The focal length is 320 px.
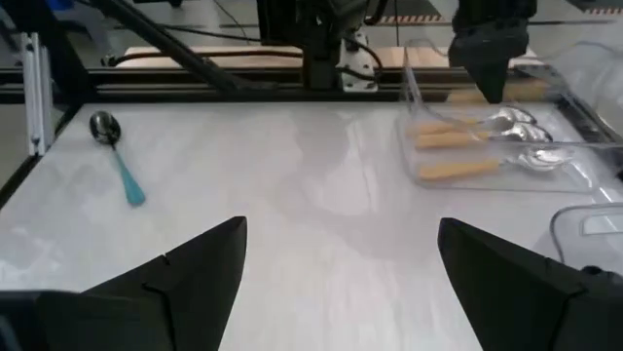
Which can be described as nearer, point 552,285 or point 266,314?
point 552,285

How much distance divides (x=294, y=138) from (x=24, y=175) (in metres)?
0.334

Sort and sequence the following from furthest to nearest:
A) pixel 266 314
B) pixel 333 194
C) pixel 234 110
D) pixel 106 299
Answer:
pixel 234 110 → pixel 333 194 → pixel 266 314 → pixel 106 299

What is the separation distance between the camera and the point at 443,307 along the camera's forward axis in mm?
280

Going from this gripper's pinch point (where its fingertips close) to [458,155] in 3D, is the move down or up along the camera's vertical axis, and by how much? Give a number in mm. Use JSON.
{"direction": "up", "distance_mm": 47}

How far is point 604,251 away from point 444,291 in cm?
17.8

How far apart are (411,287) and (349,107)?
289 mm

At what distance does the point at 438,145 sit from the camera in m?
0.421

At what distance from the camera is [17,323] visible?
0.114 ft

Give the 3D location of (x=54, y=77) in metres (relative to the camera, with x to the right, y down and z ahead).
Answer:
(-0.343, -0.133, 0.415)

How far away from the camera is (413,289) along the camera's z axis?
0.955 feet

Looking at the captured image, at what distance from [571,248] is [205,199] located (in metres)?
0.391

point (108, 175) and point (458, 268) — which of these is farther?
point (108, 175)

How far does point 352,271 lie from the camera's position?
303 millimetres

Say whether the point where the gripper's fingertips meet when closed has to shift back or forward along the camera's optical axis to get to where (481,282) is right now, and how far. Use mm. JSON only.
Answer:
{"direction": "back", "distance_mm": 25}

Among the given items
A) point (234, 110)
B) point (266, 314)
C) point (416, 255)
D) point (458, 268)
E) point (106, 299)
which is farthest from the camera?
point (234, 110)

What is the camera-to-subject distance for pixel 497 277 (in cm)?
7.8

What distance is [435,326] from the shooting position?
0.882 ft

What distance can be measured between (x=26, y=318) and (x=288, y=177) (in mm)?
352

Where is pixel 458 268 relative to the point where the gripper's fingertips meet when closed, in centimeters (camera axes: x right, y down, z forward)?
(3.3, 0.9, -1.5)

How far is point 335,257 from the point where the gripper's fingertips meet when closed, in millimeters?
212

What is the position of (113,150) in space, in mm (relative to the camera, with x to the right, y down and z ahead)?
(-263, -36, 414)

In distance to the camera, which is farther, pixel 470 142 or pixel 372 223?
pixel 470 142

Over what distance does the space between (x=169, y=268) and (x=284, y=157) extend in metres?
0.345

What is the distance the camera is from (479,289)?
0.085m

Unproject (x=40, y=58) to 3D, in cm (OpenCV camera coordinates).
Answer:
(-32.8, -14.4, 37.7)

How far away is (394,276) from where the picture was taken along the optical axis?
0.984 feet
